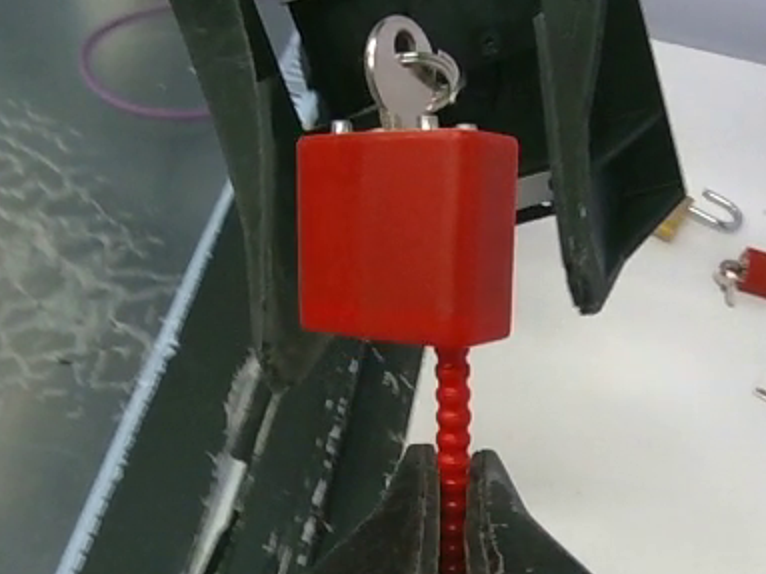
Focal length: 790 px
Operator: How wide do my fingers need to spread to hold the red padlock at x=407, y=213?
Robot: about 3.3 centimetres
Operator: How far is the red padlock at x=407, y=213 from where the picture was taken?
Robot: about 11.0 centimetres
